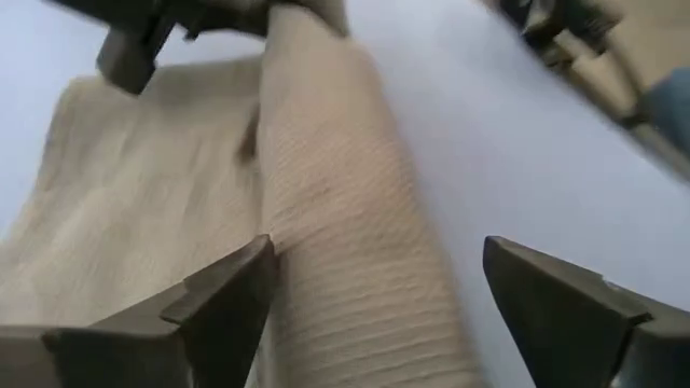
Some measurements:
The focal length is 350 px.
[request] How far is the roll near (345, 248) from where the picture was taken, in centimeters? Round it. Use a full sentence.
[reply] Seen from the camera, the roll near (345, 248) lies at a depth of 11 centimeters.
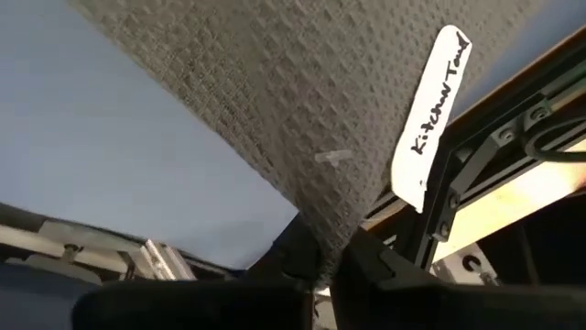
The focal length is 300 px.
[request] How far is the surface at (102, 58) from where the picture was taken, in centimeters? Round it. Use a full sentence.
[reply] Seen from the camera, the surface at (102, 58) lies at a depth of 15 centimeters.
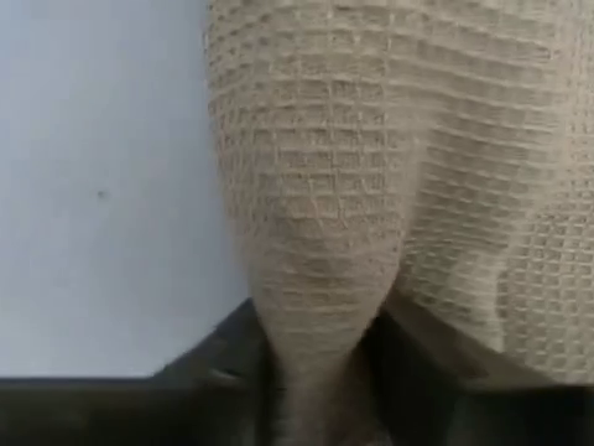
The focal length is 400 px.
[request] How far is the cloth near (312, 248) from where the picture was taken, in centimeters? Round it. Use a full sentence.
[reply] Seen from the camera, the cloth near (312, 248) lies at a depth of 8 centimeters.
